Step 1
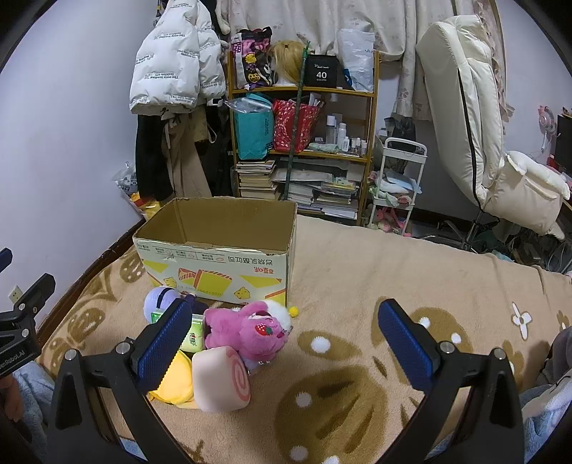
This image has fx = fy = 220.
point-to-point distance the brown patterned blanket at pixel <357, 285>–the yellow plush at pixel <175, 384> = 32.5 cm.
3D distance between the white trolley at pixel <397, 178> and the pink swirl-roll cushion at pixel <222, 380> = 105.2 cm.
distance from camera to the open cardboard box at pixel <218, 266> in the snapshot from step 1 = 28.5 cm.
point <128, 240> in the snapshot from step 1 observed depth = 111.4 cm.
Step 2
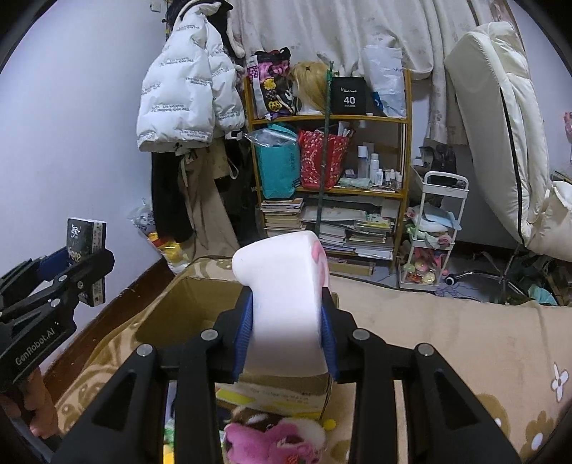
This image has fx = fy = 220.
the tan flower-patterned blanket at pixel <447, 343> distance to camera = 27.7 cm.
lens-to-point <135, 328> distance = 36.9 cm.
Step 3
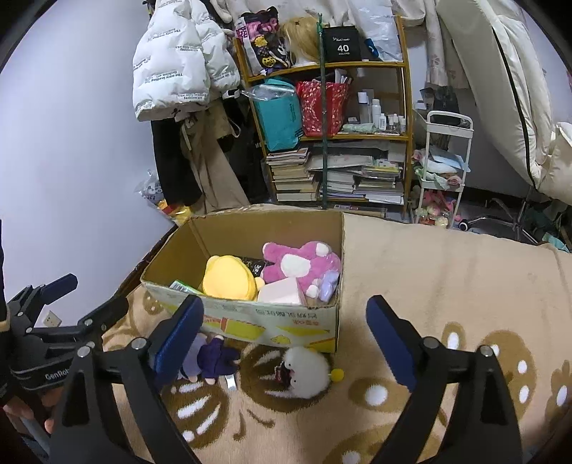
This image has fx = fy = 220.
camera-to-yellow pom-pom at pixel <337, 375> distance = 20.4 cm.
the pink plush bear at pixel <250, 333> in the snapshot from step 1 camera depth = 23.2 cm.
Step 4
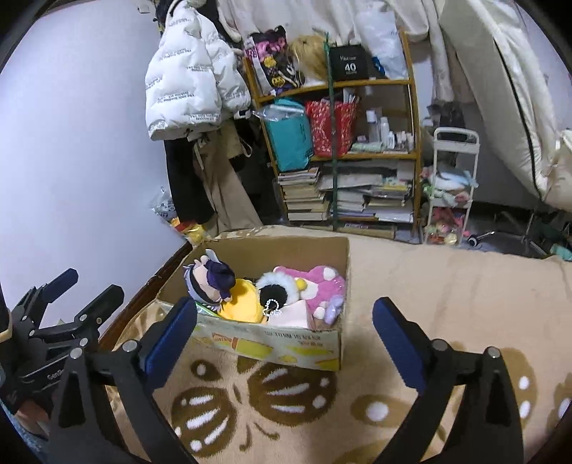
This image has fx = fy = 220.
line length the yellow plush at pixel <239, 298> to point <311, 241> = 13.2 cm.
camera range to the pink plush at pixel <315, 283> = 31.0 cm.
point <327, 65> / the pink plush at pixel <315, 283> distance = 84.1 cm.
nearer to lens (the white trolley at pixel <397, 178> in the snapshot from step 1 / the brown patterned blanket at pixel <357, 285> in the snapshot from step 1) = The brown patterned blanket.
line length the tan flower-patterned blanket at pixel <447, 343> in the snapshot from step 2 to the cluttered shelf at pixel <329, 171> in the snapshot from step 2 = 78.2 cm.
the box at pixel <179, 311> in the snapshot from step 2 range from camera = 31.4 cm.
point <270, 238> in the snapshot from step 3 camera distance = 32.7 cm.
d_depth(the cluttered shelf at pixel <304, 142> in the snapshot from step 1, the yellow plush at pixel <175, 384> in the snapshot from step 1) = 80.3 cm.
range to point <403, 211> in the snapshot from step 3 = 98.9 cm.
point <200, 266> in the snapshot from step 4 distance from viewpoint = 29.7 cm.
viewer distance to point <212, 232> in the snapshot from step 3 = 34.9 cm.
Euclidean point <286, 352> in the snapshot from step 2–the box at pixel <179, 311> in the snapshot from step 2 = 28.1 cm.
